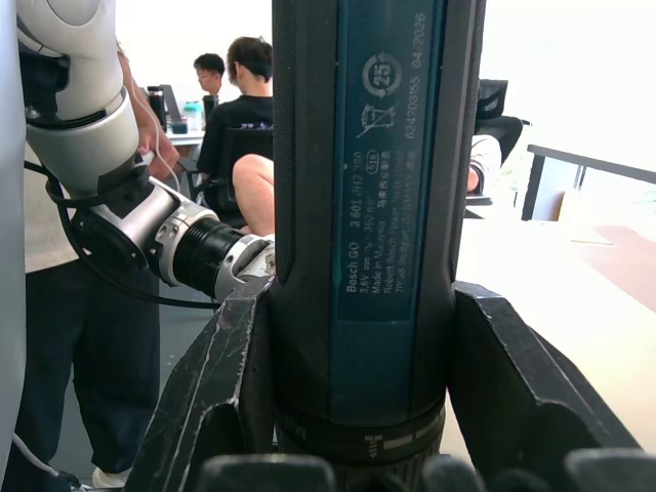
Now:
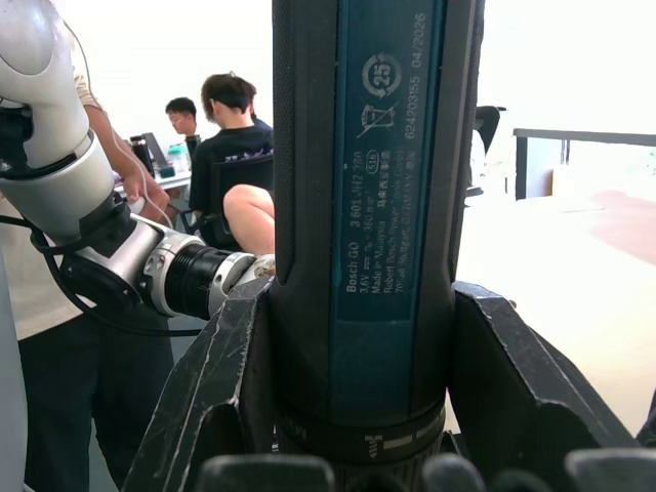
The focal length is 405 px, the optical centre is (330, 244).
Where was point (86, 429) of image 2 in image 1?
[65, 374]
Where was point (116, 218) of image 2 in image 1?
[134, 180]
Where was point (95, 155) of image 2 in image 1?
[125, 115]
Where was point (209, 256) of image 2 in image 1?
[223, 234]
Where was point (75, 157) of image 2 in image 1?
[104, 114]
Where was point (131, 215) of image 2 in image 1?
[150, 179]
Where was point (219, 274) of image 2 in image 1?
[231, 254]
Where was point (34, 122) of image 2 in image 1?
[70, 73]
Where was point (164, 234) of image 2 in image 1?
[180, 203]
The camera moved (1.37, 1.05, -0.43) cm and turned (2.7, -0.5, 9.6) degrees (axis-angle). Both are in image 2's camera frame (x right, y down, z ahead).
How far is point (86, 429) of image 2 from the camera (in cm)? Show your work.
In image 1: (65, 374)
Lens distortion: small
Without the rotation = (65, 374) rotated by (-2.7, 0.5, -9.6) degrees = (92, 438)
Disparity in y = 438 - 429 = 9 px, too small to triangulate
Depth by eye ≈ 70.3 cm
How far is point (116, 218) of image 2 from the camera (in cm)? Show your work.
In image 1: (134, 180)
Lens distortion: small
Without the rotation = (134, 180) rotated by (-2.7, 0.5, -9.6) degrees = (133, 232)
Disparity in x = 133 - 116 = 17 px
Pixels from centre = 133 - 330 = -197 px
Depth = (focal length × move right - pixels from centre × move ahead) / disparity = (405 × 1.37 - (-197) × (-0.43)) / 17 = (554.85 - 84.71) / 17 = 470.14 / 17 = 27.7 cm
